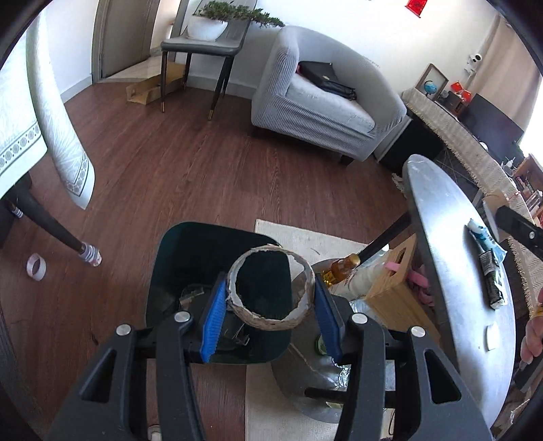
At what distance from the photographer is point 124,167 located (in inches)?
26.36

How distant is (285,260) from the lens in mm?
355

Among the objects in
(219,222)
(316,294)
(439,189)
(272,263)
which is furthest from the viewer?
(219,222)

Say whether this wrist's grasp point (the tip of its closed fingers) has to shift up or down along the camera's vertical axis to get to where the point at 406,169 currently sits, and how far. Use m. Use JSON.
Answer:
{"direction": "up", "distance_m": 0.099}

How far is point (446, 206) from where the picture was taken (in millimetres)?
194

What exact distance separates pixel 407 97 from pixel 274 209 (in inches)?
56.49

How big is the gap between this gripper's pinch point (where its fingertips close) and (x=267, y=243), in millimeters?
246

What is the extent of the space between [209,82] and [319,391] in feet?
5.611

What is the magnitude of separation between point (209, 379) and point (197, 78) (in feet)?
5.478

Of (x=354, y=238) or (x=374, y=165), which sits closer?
(x=354, y=238)

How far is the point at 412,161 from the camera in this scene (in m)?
0.223

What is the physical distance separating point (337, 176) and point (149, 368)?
1.162 metres

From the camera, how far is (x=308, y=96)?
76.4 centimetres

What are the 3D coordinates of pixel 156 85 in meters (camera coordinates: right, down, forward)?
(-0.797, -0.976, 1.060)

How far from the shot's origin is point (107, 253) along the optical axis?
19.14 inches

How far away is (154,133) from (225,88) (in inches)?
26.44

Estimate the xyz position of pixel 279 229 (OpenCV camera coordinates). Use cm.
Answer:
(3.4, 1.8, 74.4)

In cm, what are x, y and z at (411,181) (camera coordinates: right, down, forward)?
(14.6, -4.5, 17.5)

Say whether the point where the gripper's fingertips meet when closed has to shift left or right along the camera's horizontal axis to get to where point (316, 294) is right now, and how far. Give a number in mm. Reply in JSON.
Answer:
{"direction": "right", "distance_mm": 24}

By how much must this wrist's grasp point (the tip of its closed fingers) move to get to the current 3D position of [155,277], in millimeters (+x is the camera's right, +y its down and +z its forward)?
(-174, 46, 148)

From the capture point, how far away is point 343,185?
1052mm

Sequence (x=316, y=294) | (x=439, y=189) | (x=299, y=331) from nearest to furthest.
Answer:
(x=316, y=294) < (x=439, y=189) < (x=299, y=331)

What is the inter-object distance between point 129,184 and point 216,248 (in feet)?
1.700

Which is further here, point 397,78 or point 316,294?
point 397,78

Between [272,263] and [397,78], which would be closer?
[272,263]

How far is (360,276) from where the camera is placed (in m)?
0.394

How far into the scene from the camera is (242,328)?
475mm
